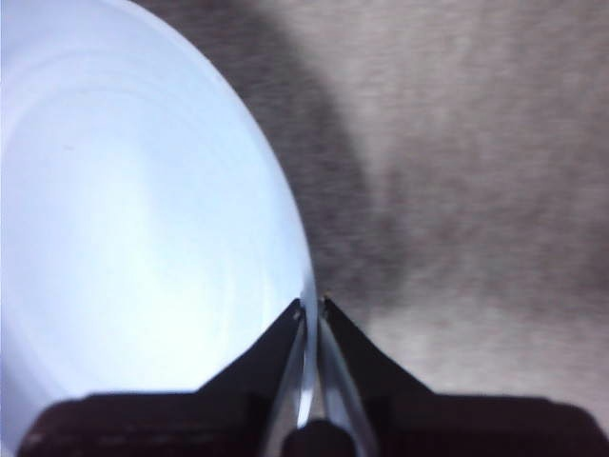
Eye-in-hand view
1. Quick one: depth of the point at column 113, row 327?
around 17.6 cm
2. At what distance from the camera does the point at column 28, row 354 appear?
around 18.9 cm
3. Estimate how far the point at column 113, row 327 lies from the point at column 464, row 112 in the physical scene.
around 15.4 cm
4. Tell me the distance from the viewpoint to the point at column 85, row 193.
around 16.9 cm
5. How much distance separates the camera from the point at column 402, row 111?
around 12.5 cm
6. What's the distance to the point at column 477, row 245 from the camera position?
around 12.4 cm
